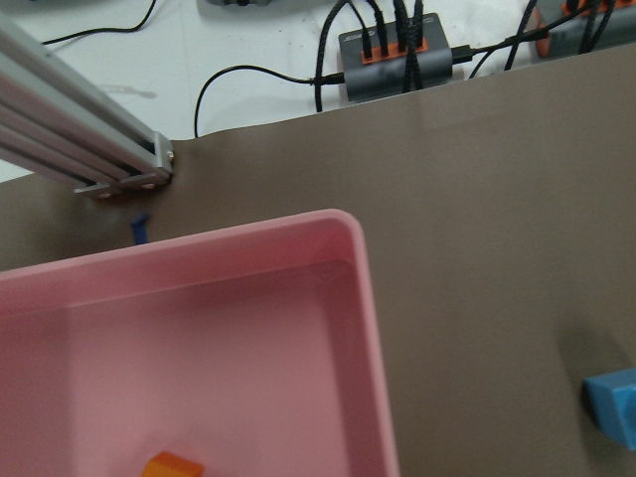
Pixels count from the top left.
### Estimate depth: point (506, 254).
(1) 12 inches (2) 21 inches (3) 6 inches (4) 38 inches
1

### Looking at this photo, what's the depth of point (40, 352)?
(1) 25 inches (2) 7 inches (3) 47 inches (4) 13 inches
4

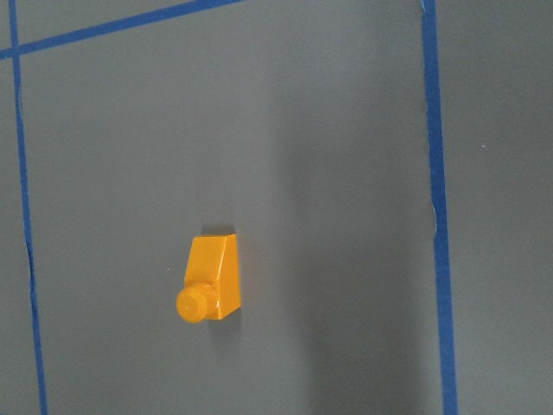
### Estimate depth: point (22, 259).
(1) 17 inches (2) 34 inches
1

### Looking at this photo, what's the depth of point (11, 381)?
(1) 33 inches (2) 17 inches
2

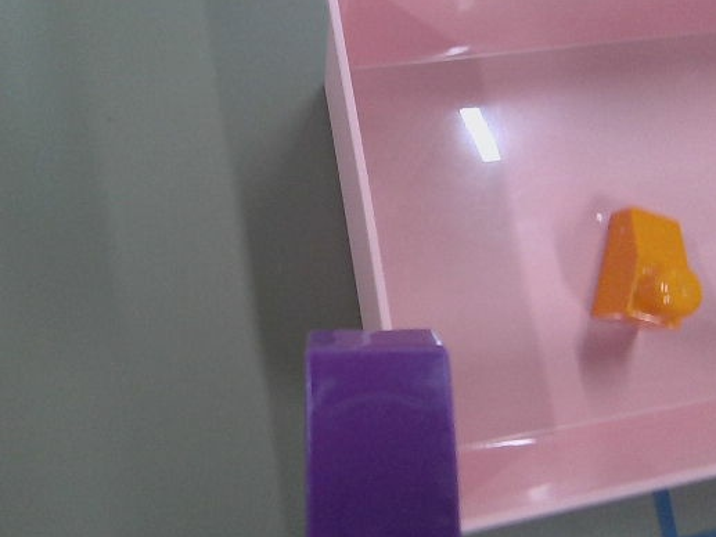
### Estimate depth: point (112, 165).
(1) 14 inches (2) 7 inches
1

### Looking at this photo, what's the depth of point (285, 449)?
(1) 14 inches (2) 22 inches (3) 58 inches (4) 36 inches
1

